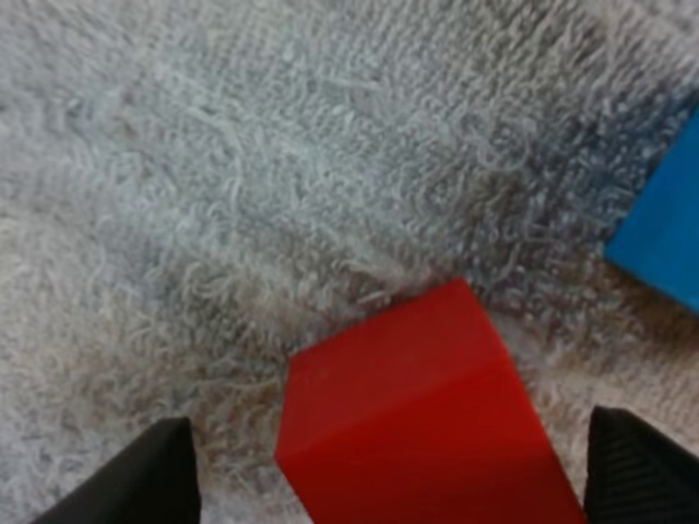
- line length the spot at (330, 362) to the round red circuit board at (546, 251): no round red circuit board visible
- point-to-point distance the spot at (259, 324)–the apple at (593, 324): no apple visible
